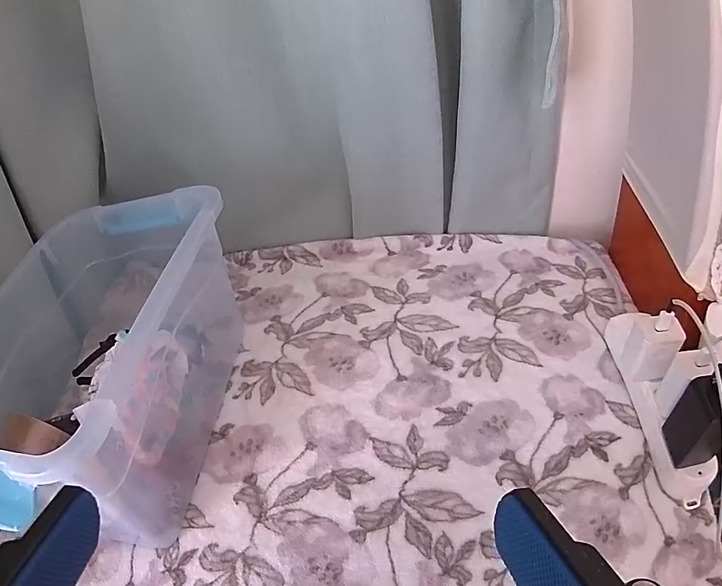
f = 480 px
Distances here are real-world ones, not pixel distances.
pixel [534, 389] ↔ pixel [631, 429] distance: 9.7 cm.
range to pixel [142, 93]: 41.1 cm.
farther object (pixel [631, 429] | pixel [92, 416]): Pixel [631, 429].
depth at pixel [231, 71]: 41.6 cm.
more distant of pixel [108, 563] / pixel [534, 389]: Pixel [534, 389].
